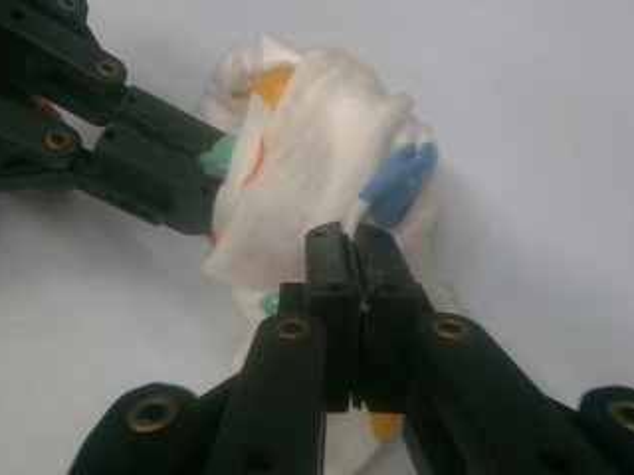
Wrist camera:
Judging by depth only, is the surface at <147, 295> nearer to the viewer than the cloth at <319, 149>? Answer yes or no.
No
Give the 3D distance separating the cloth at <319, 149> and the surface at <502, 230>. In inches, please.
3.3 inches
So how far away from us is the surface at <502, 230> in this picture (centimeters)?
15.0 centimeters
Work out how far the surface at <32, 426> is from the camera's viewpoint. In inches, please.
5.0 inches
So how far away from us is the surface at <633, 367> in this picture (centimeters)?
12.4 centimeters
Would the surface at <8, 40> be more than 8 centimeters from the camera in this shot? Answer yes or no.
Yes
